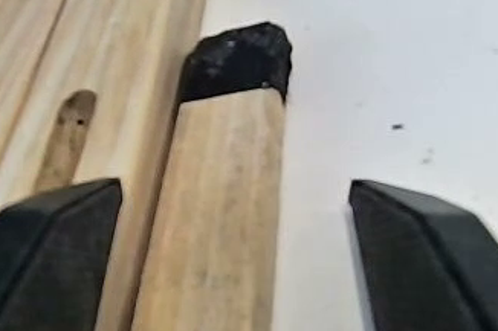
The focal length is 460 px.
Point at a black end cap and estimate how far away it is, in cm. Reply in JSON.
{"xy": [237, 64], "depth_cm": 12.3}
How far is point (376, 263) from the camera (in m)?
0.09
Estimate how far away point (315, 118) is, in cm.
11.8
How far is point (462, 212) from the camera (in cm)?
7.6
